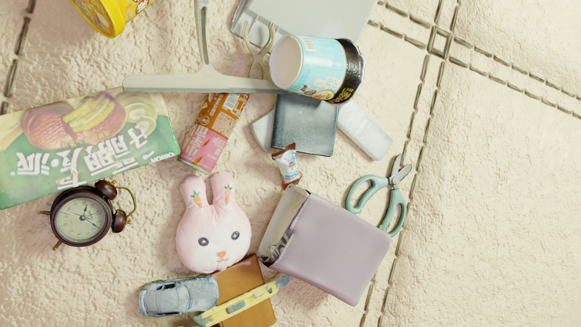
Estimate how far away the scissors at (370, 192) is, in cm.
81.4
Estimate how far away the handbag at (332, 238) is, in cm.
71.8
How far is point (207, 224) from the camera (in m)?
0.636
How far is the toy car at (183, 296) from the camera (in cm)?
64.5
